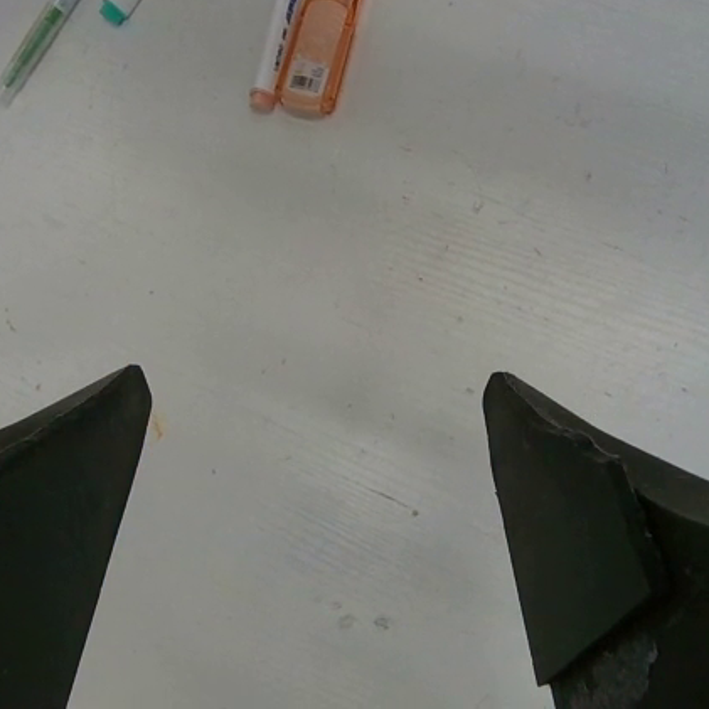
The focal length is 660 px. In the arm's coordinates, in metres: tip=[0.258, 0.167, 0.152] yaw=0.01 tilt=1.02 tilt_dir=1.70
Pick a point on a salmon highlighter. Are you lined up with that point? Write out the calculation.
Salmon highlighter: at (322, 17)
Where the gripper would land, going straight down: (388, 391)
Offset right in the image ≈ -0.026 m
Offset up in the image ≈ 0.161 m
Image right, in the arm's axes = (cos(yaw), sin(yaw)) = (cos(0.01), sin(0.01)) = (1.000, 0.010)
Image up, in the arm's axes = (-sin(yaw), cos(yaw)) = (-0.010, 1.000)
Move = offset right × image right + offset up × image up = -0.026 × (1.000, 0.010) + 0.161 × (-0.010, 1.000) = (-0.028, 0.161) m
New position = tip + move = (0.258, 0.167) + (-0.028, 0.161) = (0.230, 0.328) m
Length of the move = √((-0.028)² + 0.161²) = 0.163 m
Lined up (within 0.02 m)? 0.163 ≥ 0.02, so no
